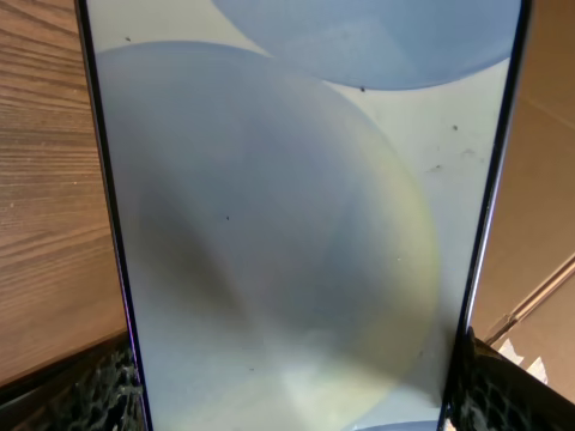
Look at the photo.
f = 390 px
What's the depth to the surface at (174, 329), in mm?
Roughly 89 millimetres.
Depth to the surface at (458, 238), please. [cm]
Roughly 8.1 centimetres.
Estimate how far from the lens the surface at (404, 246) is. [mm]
Roughly 81 millimetres.
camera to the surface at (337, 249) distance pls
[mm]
Roughly 81 millimetres.
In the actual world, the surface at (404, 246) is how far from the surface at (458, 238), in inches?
Roughly 0.5 inches.
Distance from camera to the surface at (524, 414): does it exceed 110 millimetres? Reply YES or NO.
NO.
